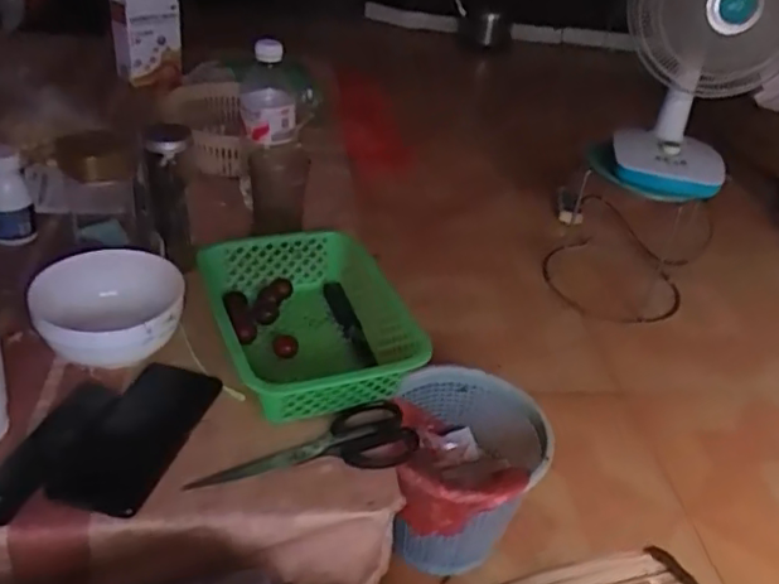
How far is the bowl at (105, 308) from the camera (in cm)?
71.8
